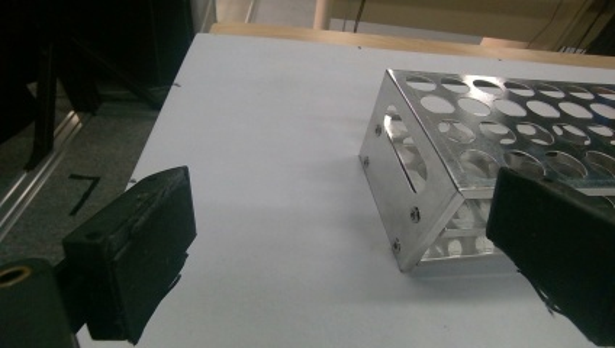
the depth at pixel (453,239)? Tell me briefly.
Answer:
About 17.5 cm.
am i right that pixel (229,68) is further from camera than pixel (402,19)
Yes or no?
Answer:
no
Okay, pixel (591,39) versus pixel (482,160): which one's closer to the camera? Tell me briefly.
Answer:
Pixel (482,160) is nearer.
